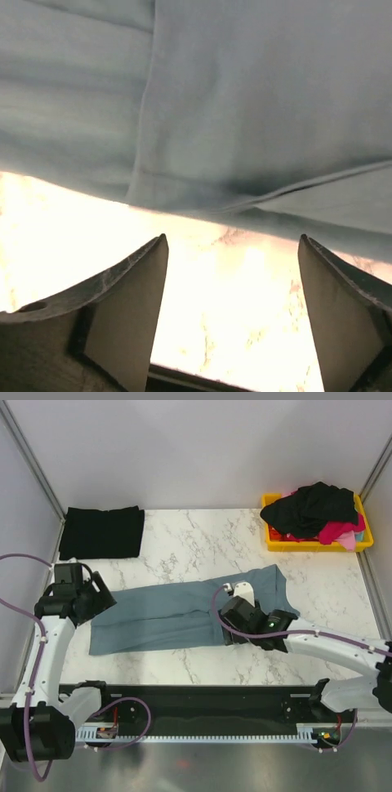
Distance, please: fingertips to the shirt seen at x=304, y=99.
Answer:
10.3 centimeters
